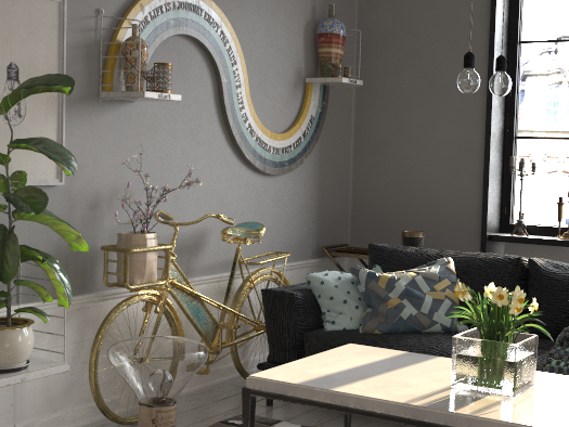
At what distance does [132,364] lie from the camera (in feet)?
13.1

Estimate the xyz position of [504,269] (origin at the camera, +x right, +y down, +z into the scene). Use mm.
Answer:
(1077, 273, 4662)

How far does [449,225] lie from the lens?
598 cm

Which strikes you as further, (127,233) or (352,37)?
(352,37)

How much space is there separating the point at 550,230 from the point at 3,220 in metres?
3.35

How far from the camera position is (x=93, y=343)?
416 cm

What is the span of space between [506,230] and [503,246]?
0.13 meters

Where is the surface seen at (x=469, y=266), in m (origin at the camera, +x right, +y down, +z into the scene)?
(0.93, 0.26, 4.76)

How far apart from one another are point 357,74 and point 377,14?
1.33 ft

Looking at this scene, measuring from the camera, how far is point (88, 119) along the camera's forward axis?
432 cm

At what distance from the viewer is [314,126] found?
5.87m

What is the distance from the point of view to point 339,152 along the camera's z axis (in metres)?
6.22

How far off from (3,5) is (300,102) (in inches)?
89.9

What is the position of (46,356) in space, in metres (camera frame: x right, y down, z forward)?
(-1.03, 0.62, 4.19)

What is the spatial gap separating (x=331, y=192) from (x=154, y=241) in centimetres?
203

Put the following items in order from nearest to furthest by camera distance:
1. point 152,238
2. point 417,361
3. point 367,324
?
point 417,361, point 152,238, point 367,324

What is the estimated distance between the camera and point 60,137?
4154mm

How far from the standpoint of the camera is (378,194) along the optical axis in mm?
6249

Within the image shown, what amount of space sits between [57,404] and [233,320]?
1.06m

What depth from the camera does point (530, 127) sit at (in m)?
37.2

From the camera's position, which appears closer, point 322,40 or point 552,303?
point 552,303

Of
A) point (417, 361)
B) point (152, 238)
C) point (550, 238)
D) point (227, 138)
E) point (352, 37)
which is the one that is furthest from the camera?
point (352, 37)
